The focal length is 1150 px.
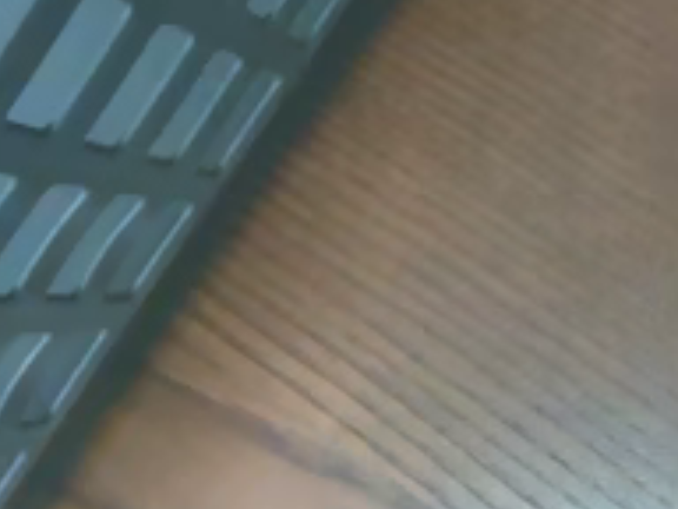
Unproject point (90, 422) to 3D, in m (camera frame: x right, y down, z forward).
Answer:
(-0.067, 0.048, 0.349)

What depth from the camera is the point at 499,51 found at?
317 mm

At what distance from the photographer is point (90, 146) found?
0.806ft

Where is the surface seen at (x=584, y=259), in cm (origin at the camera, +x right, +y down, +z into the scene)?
(6.4, 0.1, 30.0)

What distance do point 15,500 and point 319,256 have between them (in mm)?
105

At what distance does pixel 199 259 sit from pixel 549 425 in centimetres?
10.8

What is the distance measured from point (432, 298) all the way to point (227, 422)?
69 millimetres

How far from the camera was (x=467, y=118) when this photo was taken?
31.8cm

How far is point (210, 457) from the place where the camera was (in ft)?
1.11

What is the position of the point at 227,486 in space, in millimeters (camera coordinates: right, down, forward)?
(-30, 65, 336)

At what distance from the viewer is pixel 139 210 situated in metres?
0.28

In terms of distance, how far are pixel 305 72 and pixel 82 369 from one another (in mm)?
92

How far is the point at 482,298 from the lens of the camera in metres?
0.31

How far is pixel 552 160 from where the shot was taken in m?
0.31

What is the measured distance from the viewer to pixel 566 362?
0.982ft

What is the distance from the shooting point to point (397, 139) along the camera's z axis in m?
0.33

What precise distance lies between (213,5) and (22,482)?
5.86 inches

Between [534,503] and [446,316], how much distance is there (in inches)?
2.20
